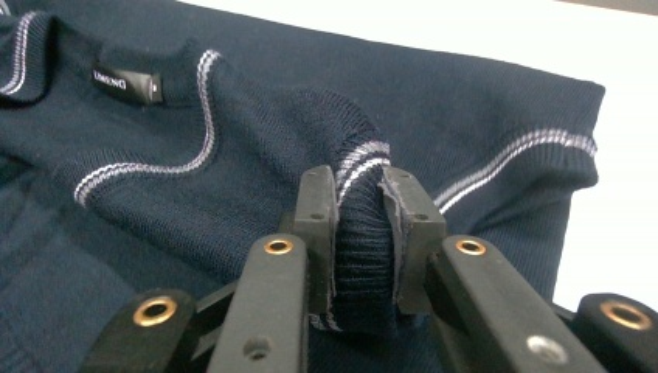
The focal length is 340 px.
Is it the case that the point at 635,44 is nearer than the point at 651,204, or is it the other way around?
the point at 651,204

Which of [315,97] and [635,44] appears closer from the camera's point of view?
[315,97]

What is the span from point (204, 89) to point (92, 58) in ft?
0.34

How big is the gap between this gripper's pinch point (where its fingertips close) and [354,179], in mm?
9

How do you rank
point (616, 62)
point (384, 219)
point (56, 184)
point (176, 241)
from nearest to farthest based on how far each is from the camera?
1. point (384, 219)
2. point (176, 241)
3. point (56, 184)
4. point (616, 62)

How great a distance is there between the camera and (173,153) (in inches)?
7.16

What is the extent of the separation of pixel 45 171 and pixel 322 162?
0.15m

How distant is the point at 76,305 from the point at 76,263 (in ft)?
0.08

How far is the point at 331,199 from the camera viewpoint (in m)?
0.09

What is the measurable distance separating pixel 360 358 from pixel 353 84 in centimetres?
17.4

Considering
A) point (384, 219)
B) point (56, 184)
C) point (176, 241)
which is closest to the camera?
point (384, 219)

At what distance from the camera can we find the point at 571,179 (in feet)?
0.49

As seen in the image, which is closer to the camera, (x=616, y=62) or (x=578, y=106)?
(x=578, y=106)

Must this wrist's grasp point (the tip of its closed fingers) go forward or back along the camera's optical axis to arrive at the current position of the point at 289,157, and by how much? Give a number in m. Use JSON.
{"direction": "forward", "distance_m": 0.040}

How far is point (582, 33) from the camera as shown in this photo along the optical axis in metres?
0.30

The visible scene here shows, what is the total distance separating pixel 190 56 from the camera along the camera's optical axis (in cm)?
19.1

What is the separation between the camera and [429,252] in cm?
7.9

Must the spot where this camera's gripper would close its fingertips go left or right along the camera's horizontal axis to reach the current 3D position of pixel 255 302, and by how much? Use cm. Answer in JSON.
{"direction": "left", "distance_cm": 2.1}

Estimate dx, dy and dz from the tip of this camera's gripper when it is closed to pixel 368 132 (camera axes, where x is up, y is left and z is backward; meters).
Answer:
(0.027, -0.007, -0.018)

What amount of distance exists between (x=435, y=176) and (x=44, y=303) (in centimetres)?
18.6

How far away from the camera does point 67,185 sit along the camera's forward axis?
16.3 centimetres

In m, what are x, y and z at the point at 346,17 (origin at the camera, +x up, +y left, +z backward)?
(0.165, -0.018, -0.330)

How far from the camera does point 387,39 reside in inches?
11.76

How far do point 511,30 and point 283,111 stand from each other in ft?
0.85

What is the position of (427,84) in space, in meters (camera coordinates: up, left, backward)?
(0.063, -0.061, -0.209)

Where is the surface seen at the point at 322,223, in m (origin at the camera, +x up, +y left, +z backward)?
(-0.009, 0.002, -0.079)

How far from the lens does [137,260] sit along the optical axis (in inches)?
5.66
